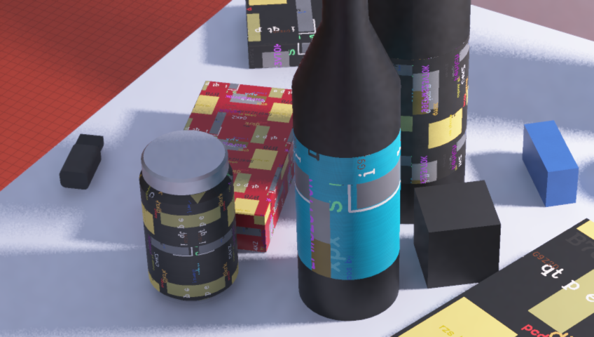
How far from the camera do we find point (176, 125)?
1564 mm

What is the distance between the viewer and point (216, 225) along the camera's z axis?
134.2cm

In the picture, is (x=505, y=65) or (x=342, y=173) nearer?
(x=342, y=173)

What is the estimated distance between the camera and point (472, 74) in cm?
161.3

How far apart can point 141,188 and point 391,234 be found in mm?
185

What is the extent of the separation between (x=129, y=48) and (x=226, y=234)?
63.02 inches

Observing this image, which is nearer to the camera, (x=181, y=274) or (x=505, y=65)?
(x=181, y=274)

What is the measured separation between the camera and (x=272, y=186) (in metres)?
1.432

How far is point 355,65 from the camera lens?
4.070ft

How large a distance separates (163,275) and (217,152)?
4.14 inches

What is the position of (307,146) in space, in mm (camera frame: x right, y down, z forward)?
(7, -15, 1279)

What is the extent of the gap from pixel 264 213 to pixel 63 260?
0.161m

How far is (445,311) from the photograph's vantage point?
131.5cm

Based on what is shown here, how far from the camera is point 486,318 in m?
1.308

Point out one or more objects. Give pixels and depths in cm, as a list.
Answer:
- plug (82,162): 149.7 cm
- jar (188,215): 132.6 cm

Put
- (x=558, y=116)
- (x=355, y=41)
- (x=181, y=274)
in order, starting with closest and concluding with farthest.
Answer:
(x=355, y=41), (x=181, y=274), (x=558, y=116)

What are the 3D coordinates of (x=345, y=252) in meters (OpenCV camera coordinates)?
(0.035, 0.060, 1.321)

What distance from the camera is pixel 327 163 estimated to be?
127.6 centimetres
